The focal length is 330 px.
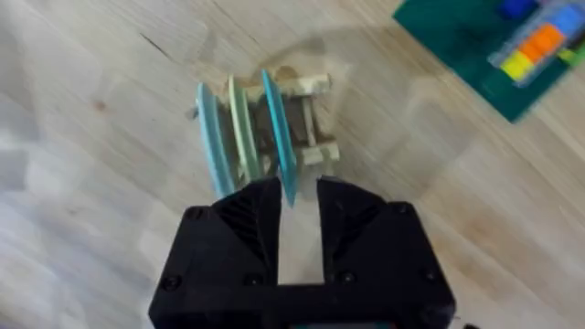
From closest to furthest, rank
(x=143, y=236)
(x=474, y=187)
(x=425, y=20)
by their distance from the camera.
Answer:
1. (x=425, y=20)
2. (x=474, y=187)
3. (x=143, y=236)

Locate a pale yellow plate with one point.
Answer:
(242, 137)

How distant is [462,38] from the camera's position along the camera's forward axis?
30.1 centimetres

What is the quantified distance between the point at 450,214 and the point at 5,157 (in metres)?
0.479

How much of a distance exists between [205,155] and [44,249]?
22.8 cm

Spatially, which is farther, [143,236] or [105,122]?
[143,236]

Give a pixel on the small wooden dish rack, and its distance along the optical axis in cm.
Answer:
[305,119], 32.3 cm

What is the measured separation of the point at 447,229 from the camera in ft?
1.208

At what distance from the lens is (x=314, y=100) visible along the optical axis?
0.326 meters

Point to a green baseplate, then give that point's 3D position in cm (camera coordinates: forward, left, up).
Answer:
[474, 63], at (30.8, -16.4, 8.9)

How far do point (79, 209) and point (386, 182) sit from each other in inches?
13.23

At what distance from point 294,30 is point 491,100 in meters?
0.198

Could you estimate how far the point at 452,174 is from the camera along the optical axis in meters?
0.347

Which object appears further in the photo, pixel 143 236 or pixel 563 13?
pixel 143 236

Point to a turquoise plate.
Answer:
(280, 137)

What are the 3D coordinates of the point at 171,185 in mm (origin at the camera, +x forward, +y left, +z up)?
(358, 134, -27)

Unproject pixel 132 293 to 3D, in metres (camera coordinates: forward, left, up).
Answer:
(0.403, 0.198, -0.162)

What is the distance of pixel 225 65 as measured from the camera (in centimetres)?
31.7

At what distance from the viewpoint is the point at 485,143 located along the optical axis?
336 mm

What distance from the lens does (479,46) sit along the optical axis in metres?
0.303

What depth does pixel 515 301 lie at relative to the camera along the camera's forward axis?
1.301 ft

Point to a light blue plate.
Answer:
(212, 145)
